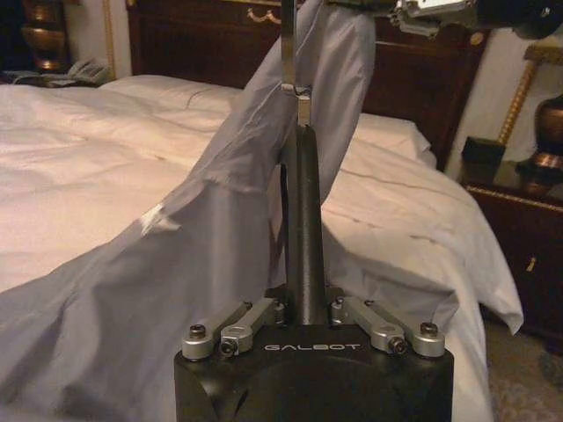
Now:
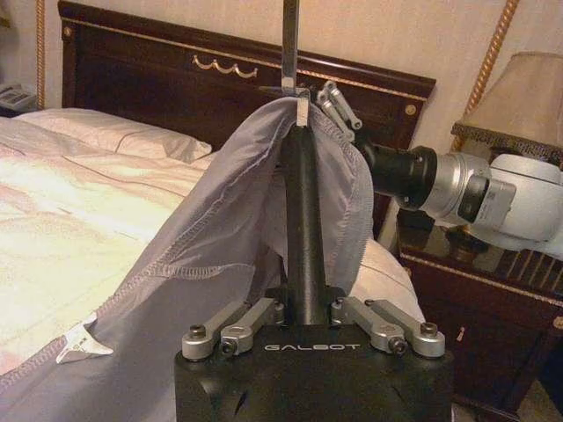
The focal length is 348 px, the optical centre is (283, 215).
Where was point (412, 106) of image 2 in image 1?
[477, 35]
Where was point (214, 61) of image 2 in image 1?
[268, 12]
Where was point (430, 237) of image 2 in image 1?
[498, 172]
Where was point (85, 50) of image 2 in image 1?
[147, 17]
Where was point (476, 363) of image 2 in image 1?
[547, 294]
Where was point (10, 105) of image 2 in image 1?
[90, 79]
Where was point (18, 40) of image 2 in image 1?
[88, 16]
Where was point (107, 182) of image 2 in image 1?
[190, 132]
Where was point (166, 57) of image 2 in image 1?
[222, 14]
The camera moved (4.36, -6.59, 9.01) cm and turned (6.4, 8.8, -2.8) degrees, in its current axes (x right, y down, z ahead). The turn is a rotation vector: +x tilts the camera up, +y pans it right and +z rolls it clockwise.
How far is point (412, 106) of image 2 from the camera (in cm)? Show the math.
In image 1: (477, 35)
Lens distortion: small
Without the rotation = (477, 35) rotated by (-6.4, -8.8, 2.8) degrees = (412, 99)
Shift in y = 99 − 106 = -7 px, too small to triangulate
Depth ≈ 154.0 cm
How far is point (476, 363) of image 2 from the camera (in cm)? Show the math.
In image 1: (547, 294)
Lens distortion: small
Without the rotation = (547, 294) rotated by (-6.4, -8.8, 2.8) degrees = (473, 337)
Shift in y = 337 − 363 = -26 px
Pixels from centre = 337 − 215 = 122 px
Depth = (focal length × move down − pixels from centre × move ahead) / shift = (348 × (-6.59) − 122 × 9.01) / (-26) = (-2293.32 − 1099.22) / (-26) = -3392.54 / (-26) = 130.5 cm
